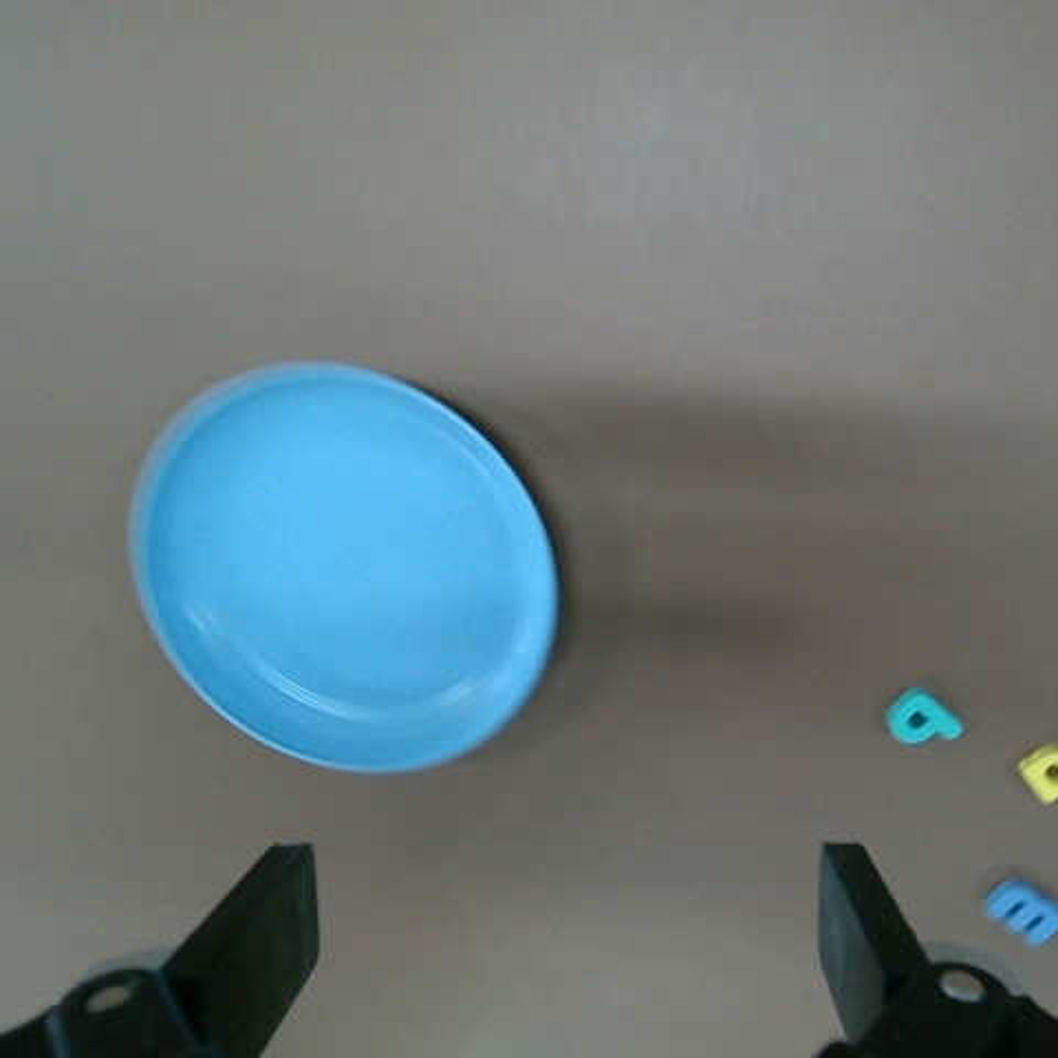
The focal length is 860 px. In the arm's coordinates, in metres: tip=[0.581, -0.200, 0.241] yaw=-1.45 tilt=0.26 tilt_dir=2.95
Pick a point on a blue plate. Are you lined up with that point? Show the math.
Blue plate: at (344, 571)
Where the gripper would land: (642, 499)
Error right in the picture ≈ -0.144 m
Error up in the picture ≈ -0.035 m
Picture right, in the arm's axes = (cos(yaw), sin(yaw)) = (cos(-1.45), sin(-1.45)) = (0.121, -0.993)
Picture up, in the arm's axes = (-sin(yaw), cos(yaw)) = (0.993, 0.121)
Move = error right × picture right + error up × picture up = -0.144 × (0.121, -0.993) + (-0.035) × (0.993, 0.121) = (-0.052, 0.139) m
Target = tip + move = (0.581, -0.200) + (-0.052, 0.139) = (0.529, -0.061) m
Length of the move = √((-0.052)² + 0.139²) = 0.148 m
Lined up (within 0.02 m)? 0.148 ≥ 0.02, so no
